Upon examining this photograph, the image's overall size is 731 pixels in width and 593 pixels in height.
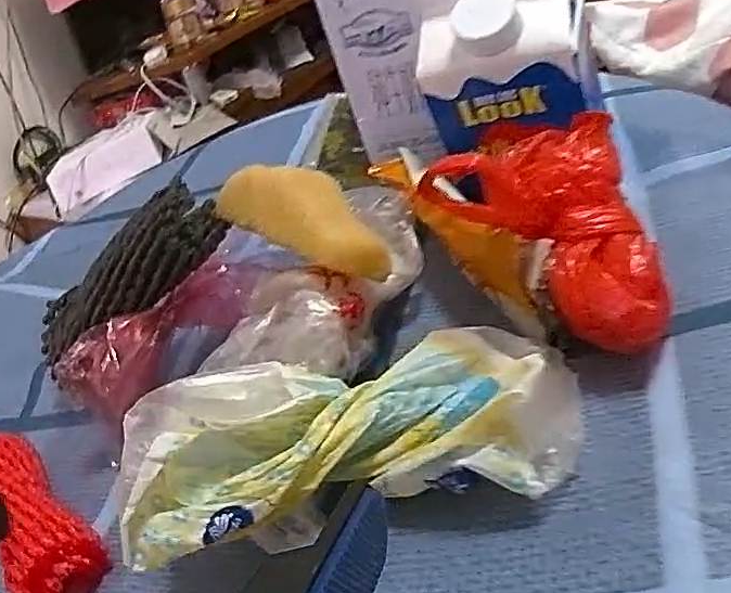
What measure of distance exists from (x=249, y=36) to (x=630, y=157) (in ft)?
4.94

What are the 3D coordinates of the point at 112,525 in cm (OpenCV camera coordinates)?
(-10.3, 8.5, 23.8)

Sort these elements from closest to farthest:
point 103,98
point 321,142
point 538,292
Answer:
point 538,292
point 321,142
point 103,98

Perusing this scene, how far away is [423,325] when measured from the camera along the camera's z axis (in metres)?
0.27

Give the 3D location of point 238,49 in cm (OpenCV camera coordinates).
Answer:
(-34.5, -60.5, 158.4)

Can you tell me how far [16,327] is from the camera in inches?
15.12

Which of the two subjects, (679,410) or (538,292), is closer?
(679,410)

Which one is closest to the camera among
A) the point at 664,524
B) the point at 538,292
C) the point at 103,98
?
the point at 664,524

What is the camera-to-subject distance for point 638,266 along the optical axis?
0.19 meters

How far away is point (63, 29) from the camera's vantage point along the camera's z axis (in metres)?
1.50

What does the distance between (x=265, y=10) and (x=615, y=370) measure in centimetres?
156.8

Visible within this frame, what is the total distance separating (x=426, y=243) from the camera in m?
0.31

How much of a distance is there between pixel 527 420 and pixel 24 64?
1.67m

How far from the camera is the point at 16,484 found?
0.24m

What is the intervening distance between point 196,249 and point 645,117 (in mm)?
238

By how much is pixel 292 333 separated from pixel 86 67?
1563 millimetres

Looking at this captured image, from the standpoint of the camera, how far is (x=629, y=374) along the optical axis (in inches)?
7.82

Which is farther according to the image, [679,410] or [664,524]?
[679,410]

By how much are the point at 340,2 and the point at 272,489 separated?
237 mm

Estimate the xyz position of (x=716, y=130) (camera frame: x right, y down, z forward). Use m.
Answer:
(0.168, -0.085, 0.290)

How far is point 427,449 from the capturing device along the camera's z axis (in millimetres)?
180

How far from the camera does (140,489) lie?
0.578ft
